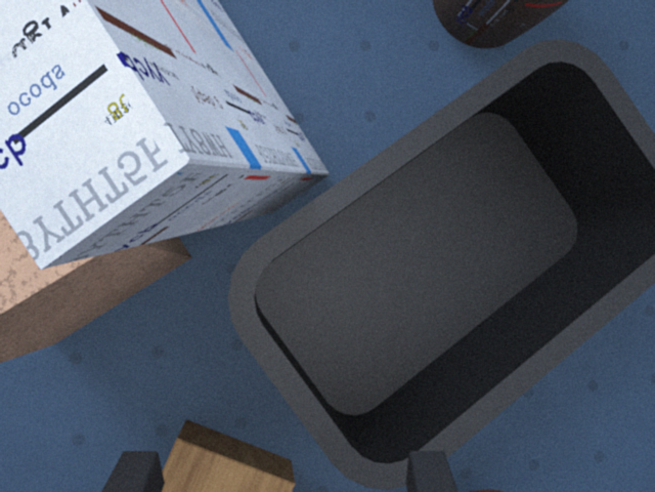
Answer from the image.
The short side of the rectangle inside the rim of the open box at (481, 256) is 3 inches.
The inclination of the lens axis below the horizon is 82°.
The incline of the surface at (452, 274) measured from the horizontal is 0°.
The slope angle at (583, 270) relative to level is 90°.
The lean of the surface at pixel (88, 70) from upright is 71°.
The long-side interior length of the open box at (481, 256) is 5 inches.
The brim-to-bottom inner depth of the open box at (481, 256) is 2 inches.
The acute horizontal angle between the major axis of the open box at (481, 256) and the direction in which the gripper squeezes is 36°.
